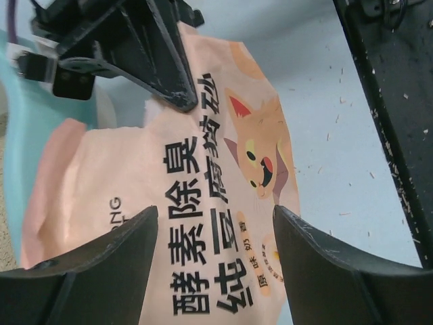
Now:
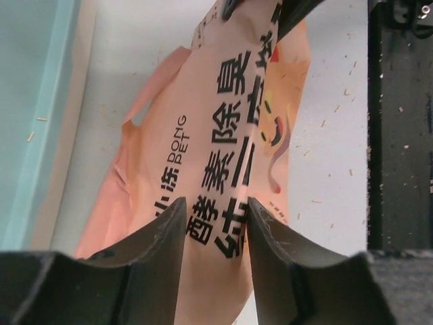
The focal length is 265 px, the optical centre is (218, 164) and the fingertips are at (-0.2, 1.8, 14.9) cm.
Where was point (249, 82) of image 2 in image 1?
[202, 162]
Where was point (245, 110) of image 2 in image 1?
[205, 186]
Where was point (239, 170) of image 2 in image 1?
[217, 238]
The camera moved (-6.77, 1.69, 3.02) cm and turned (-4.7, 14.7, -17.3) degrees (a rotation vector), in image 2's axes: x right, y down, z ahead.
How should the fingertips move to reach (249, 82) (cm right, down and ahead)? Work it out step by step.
Same point in image 1: (202, 162)
Lens distortion: small
With the camera's turn undone = (202, 162) rotated by (4.7, -14.7, 17.3) degrees = (137, 124)
Shift in x = 137 − 249 = -112 px
Pixels from centre = 137 − 218 = -81 px
Depth = (focal length × move right − pixels from centre × move ahead) ÷ shift = (265 × (-6.77) − (-81) × 3.02) ÷ (-112) = (-1794.05 − (-244.62)) ÷ (-112) = -1549.43 ÷ (-112) = 13.8 cm
Right of the camera = (x − centre x) × depth ÷ focal length = (249 − 218) × 13.8 ÷ 265 = 1.6 cm
Down from the camera = (y − centre y) × depth ÷ focal length = (82 − 164) × 13.8 ÷ 265 = -4.3 cm
From the fingertips = (right, down, depth) − fingertips = (1.6, -4.3, 13.8) − (-0.2, 1.8, 14.9) = (1.8, -6.1, -1.1) cm
Is that point where the fingertips would close? no
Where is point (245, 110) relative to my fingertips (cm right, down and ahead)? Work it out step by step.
Same point in image 1: (205, 186)
Lens distortion: small
With the camera's turn undone = (205, 186) rotated by (4.7, -14.7, 17.3) degrees = (133, 149)
Shift in x = 133 − 245 = -112 px
Pixels from centre = 133 − 218 = -85 px
Depth = (focal length × move right − pixels from centre × move ahead) ÷ shift = (265 × (-6.77) − (-85) × 3.02) ÷ (-112) = (-1794.05 − (-256.7)) ÷ (-112) = -1537.35 ÷ (-112) = 13.7 cm
Right of the camera = (x − centre x) × depth ÷ focal length = (245 − 218) × 13.7 ÷ 265 = 1.4 cm
Down from the camera = (y − centre y) × depth ÷ focal length = (110 − 164) × 13.7 ÷ 265 = -2.8 cm
From the fingertips = (right, down, depth) − fingertips = (1.4, -2.8, 13.7) − (-0.2, 1.8, 14.9) = (1.6, -4.6, -1.2) cm
Is that point where the fingertips would close? no
